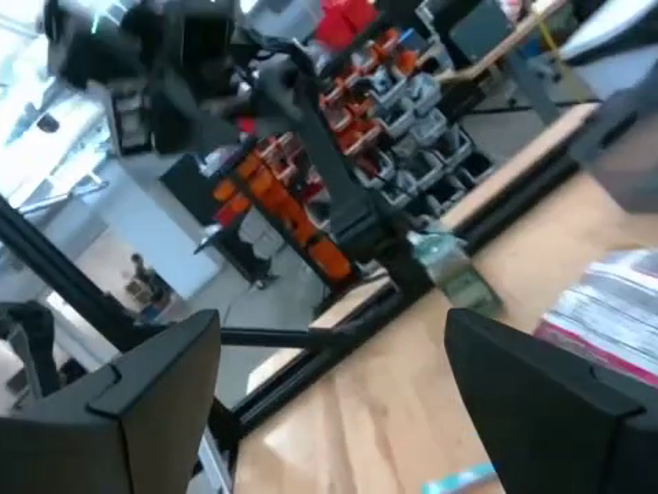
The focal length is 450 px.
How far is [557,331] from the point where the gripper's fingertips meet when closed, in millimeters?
327

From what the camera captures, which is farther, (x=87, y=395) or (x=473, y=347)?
(x=473, y=347)

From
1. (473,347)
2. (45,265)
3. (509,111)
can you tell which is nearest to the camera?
(473,347)

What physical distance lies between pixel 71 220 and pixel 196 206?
1.368 metres

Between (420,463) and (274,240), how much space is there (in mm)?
2421

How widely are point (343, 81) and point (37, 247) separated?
1.798 meters

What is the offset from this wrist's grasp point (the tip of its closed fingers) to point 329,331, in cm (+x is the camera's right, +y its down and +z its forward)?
(-0.1, 10.0, 52.2)

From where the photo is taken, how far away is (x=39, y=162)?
3.950 metres

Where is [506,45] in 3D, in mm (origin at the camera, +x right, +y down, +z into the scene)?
(765, -873, 2000)

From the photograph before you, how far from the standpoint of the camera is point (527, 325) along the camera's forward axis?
445 mm

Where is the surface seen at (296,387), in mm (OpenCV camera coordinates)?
(-48, 206, 647)

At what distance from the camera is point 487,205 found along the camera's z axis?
666 millimetres

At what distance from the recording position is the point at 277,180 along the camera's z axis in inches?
90.61

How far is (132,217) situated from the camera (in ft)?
15.849

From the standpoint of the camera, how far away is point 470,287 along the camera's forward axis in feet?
1.541

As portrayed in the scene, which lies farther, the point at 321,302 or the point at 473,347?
the point at 321,302

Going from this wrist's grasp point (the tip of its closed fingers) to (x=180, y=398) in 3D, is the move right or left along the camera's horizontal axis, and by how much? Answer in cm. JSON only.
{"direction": "left", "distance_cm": 2.7}

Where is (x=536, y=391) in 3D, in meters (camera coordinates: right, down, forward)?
(0.034, 0.024, 0.076)

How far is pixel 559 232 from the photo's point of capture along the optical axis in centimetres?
52.9

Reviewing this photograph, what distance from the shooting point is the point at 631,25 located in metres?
1.711

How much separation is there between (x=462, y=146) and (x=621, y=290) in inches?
77.79

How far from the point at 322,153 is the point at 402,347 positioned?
274 mm

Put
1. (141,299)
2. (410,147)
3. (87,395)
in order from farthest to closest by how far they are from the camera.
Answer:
1. (141,299)
2. (410,147)
3. (87,395)

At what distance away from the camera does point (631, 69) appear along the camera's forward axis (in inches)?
70.90

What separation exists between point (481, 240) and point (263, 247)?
226.3 centimetres

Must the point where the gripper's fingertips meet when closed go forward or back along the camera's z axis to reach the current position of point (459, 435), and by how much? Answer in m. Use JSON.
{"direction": "forward", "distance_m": 0.286}

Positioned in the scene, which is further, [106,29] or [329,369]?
[329,369]
